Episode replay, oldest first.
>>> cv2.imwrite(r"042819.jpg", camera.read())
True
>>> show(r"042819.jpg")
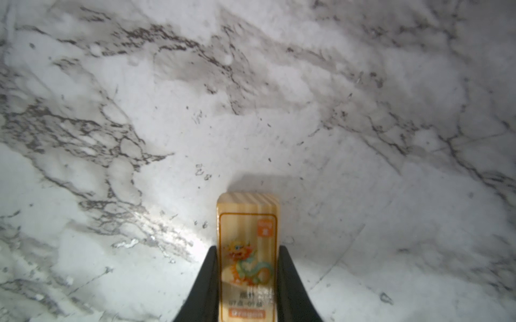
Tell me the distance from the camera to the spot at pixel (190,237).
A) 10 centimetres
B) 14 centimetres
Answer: A) 10 centimetres
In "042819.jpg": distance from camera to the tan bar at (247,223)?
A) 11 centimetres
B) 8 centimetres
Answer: B) 8 centimetres
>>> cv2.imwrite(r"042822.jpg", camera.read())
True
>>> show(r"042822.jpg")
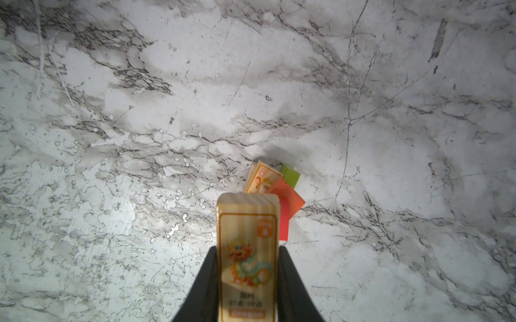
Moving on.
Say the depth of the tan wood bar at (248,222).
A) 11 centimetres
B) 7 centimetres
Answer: B) 7 centimetres
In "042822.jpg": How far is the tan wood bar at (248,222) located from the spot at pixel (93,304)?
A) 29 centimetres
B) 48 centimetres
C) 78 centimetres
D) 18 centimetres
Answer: A) 29 centimetres
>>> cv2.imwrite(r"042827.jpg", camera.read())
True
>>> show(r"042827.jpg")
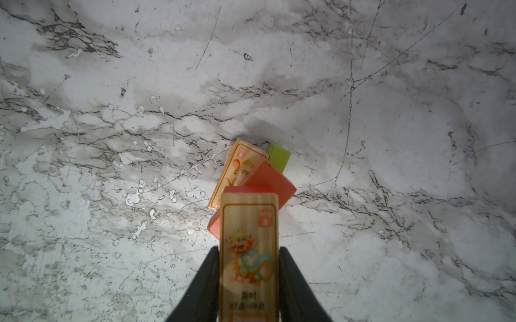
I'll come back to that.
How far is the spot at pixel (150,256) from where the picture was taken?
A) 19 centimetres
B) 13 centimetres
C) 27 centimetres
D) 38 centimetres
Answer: A) 19 centimetres
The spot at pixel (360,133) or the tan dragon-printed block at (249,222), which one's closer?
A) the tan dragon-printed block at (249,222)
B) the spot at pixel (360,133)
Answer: A) the tan dragon-printed block at (249,222)
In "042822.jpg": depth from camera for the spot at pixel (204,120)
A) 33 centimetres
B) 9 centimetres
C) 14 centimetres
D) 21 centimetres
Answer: D) 21 centimetres
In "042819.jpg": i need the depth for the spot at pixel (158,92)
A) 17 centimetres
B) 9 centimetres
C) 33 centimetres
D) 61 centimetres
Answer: B) 9 centimetres
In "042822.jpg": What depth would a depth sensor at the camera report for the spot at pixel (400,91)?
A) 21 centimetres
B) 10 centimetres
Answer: A) 21 centimetres
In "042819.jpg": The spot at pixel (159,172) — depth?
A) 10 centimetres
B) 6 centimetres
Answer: A) 10 centimetres
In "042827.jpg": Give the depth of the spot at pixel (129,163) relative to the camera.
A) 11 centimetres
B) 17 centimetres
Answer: B) 17 centimetres
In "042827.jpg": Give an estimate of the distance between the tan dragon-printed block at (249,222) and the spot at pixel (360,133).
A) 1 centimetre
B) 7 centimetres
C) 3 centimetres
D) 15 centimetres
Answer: D) 15 centimetres
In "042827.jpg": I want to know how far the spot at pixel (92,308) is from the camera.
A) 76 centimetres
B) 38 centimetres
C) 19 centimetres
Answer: C) 19 centimetres
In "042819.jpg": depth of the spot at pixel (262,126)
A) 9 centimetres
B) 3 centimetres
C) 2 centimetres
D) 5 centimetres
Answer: A) 9 centimetres
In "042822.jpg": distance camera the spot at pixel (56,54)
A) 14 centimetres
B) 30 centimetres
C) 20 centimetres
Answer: C) 20 centimetres
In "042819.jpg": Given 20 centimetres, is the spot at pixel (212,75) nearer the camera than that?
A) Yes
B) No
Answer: A) Yes
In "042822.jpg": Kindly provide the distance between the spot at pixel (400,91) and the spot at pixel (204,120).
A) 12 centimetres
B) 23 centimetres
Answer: B) 23 centimetres
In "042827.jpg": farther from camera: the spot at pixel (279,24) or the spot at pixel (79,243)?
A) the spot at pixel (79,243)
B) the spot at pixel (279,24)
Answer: A) the spot at pixel (79,243)
